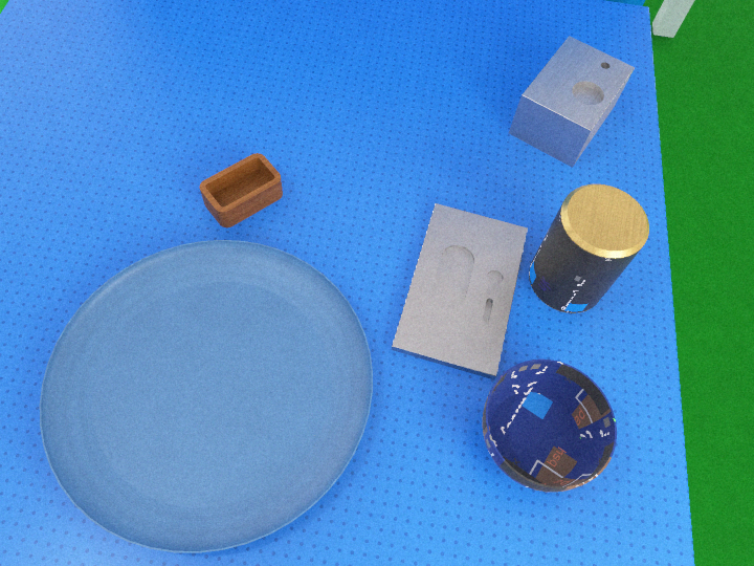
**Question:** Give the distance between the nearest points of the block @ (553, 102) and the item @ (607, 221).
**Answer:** 11cm

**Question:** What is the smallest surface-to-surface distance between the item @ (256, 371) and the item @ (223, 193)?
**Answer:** 3cm

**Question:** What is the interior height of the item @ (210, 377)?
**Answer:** 2cm

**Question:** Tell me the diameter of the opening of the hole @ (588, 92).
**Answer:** 3cm

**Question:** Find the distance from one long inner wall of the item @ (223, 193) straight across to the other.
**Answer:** 3cm

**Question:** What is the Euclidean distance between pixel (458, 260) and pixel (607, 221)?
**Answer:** 15cm

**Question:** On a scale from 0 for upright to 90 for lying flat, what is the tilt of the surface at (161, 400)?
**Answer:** 90°

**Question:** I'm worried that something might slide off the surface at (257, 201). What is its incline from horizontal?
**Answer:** 89°

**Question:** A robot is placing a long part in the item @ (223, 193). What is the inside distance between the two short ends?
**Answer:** 6cm

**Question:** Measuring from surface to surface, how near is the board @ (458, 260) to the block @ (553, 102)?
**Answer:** 11cm

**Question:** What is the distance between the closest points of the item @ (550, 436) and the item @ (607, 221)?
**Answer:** 7cm

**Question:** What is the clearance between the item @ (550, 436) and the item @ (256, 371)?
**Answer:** 9cm

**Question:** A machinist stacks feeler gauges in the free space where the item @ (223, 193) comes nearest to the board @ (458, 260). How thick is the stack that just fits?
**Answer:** 15cm

